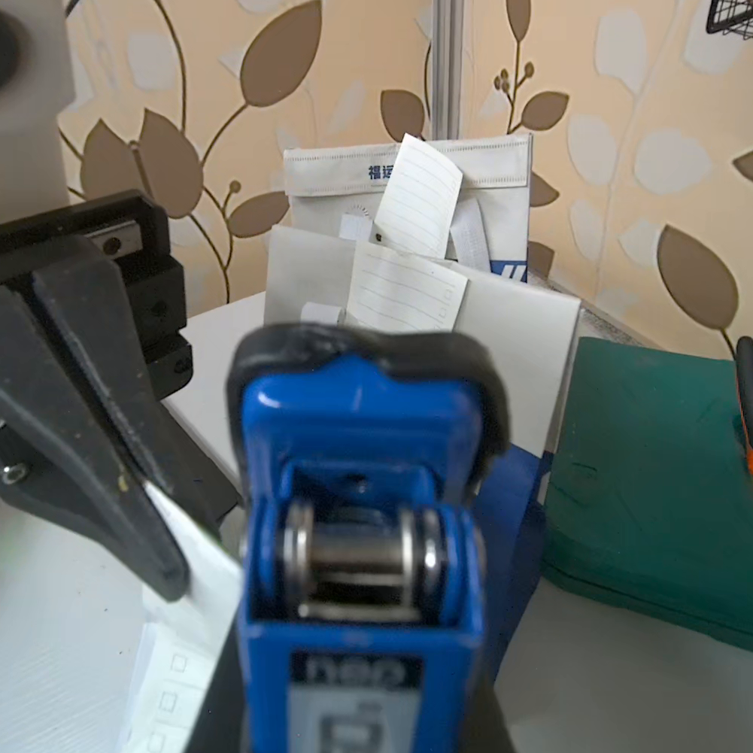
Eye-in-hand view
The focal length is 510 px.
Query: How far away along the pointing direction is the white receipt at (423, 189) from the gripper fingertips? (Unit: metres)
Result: 0.323 metres.
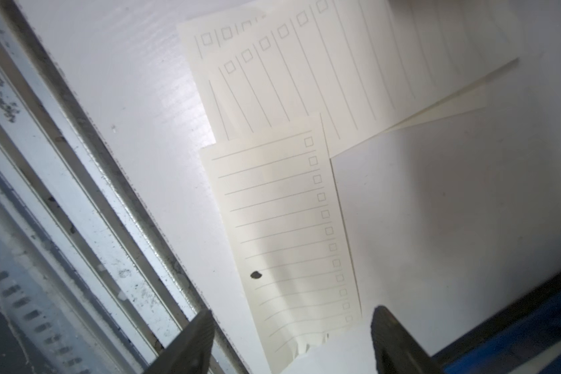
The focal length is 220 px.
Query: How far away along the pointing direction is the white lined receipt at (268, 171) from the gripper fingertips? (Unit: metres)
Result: 0.058 metres.
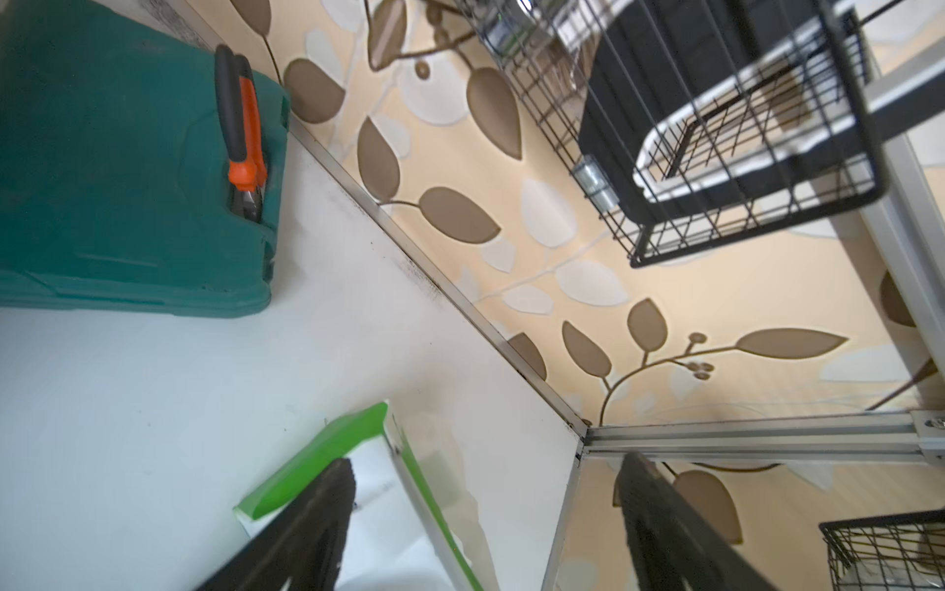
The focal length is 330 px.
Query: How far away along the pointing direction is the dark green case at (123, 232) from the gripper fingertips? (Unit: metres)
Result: 0.181 metres.
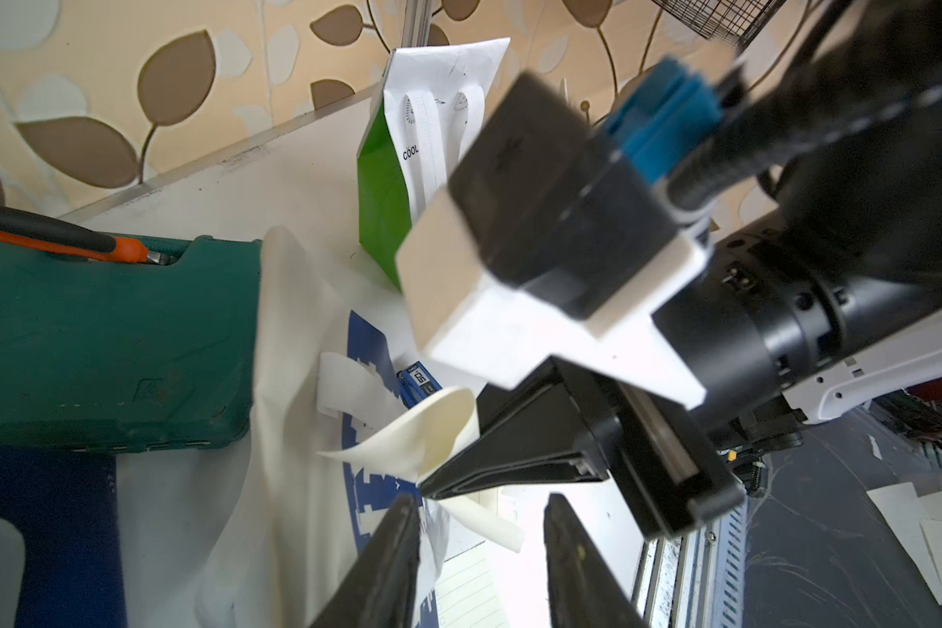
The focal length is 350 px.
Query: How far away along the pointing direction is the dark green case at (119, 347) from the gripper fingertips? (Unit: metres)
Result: 0.180 metres.
